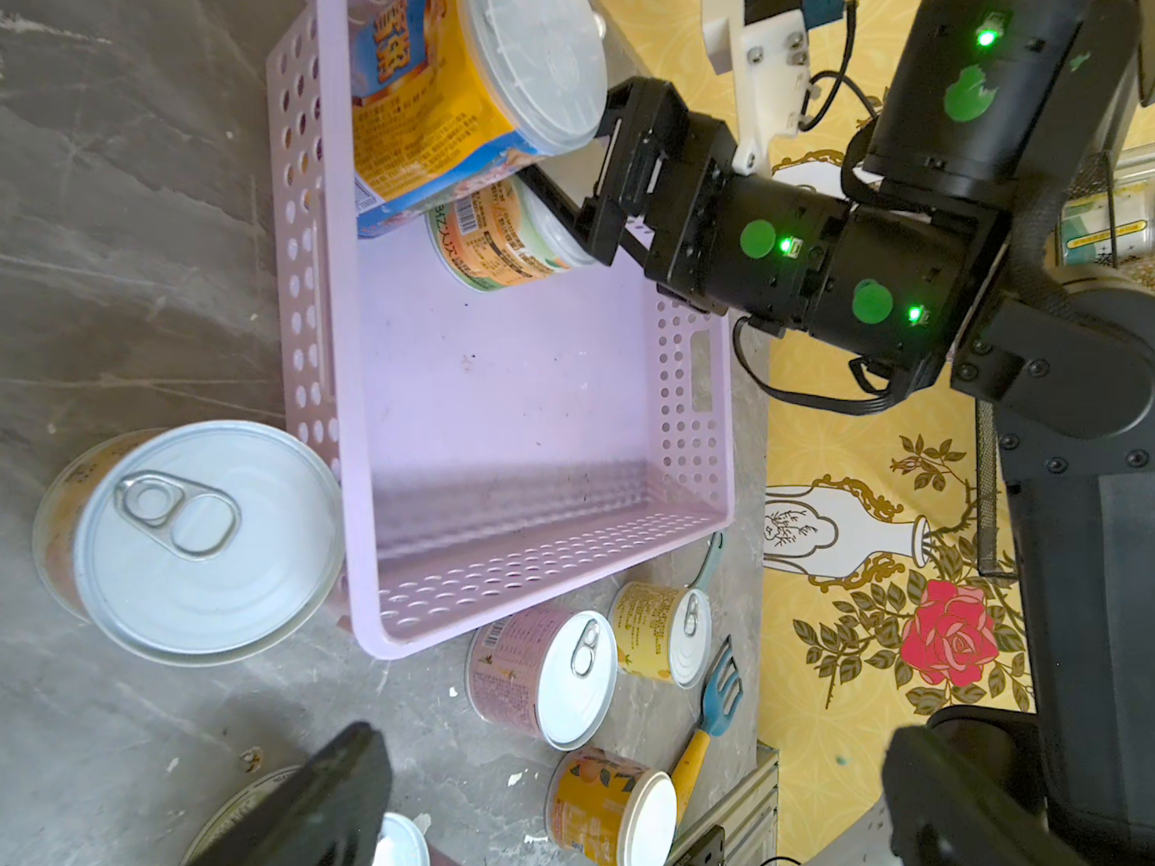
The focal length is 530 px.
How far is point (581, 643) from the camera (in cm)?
32.7
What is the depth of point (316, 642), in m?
0.25
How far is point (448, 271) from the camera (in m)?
0.32
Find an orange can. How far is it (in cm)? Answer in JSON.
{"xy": [610, 802], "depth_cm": 36.0}
